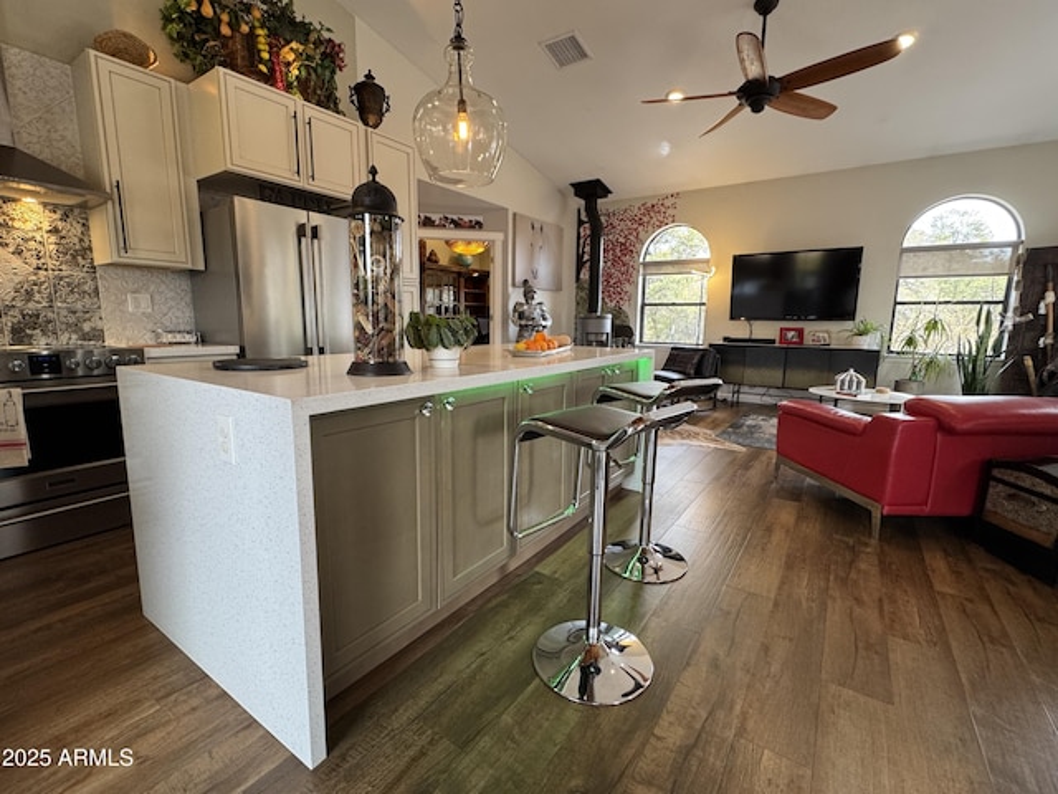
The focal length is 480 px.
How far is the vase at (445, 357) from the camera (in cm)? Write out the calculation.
Opposite edges: (428, 357), (460, 357)
Real span ≈ 11.4 cm
Span in the image = 460 - 428 = 32 px
Depth = focal length * real span / span in the image = 480 * 11.4 / 32 = 171.0 cm
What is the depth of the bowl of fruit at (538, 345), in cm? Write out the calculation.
Opposite edges: (514, 344), (572, 344)
Real span ≈ 27.9 cm
Span in the image = 572 - 514 = 58 px
Depth = focal length * real span / span in the image = 480 * 27.9 / 58 = 230.9 cm
